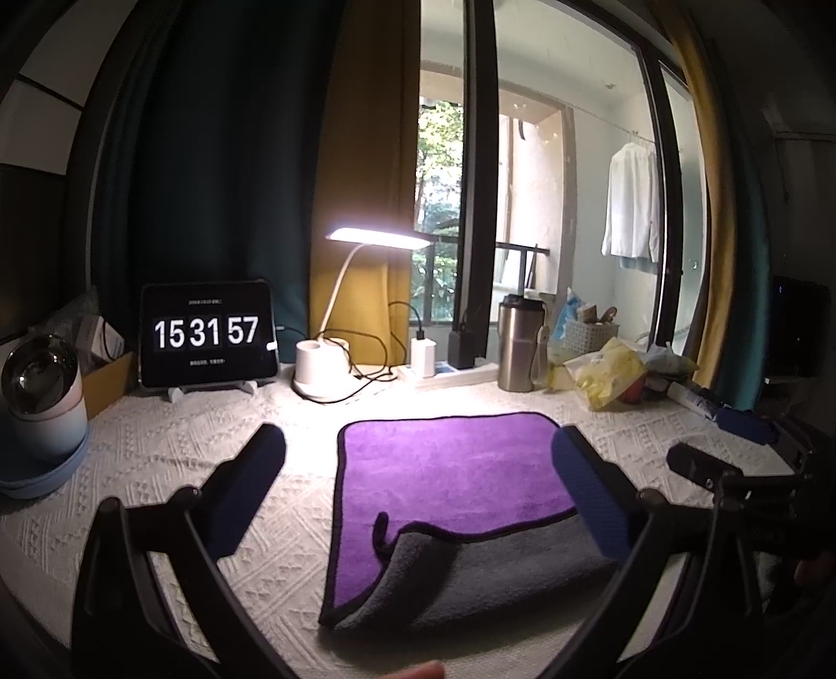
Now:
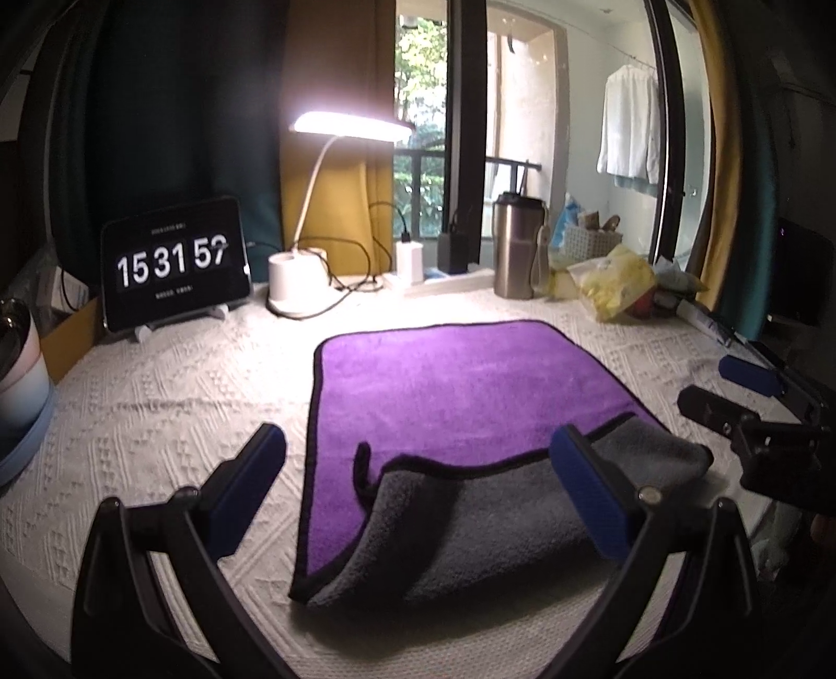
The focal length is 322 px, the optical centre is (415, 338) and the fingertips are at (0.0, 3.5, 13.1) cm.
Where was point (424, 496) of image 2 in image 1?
[430, 552]
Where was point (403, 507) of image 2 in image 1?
[414, 558]
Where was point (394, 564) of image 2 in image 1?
[405, 599]
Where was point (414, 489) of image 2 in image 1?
[423, 546]
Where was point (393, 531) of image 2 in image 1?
[406, 575]
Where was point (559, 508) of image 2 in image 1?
[536, 566]
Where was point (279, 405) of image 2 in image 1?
[308, 478]
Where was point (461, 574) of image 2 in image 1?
[455, 609]
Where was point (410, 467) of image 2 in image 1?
[421, 530]
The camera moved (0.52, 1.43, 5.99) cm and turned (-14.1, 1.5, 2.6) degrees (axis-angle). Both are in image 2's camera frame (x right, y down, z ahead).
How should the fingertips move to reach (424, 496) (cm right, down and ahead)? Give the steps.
Same point in image 1: (430, 552)
Lens distortion: too large to triangulate
Depth by eye ≈ 14.6 cm
Right of the camera ≈ 0.4 cm
Down from the camera ≈ 7.9 cm
From the fingertips = (right, down, depth) - fingertips = (0.4, 7.9, 14.6) - (0.0, 3.5, 13.1) = (0.4, 4.4, 1.5) cm
If I closed now, would that point be between the fingertips? no
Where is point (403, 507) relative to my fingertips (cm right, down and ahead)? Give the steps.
Same point in image 1: (414, 558)
Lens distortion: too large to triangulate
Depth by eye ≈ 13.4 cm
Right of the camera ≈ -0.6 cm
Down from the camera ≈ 7.9 cm
From the fingertips = (right, down, depth) - fingertips = (-0.6, 7.9, 13.4) - (0.0, 3.5, 13.1) = (-0.6, 4.4, 0.3) cm
If I closed now, would that point be between the fingertips? no
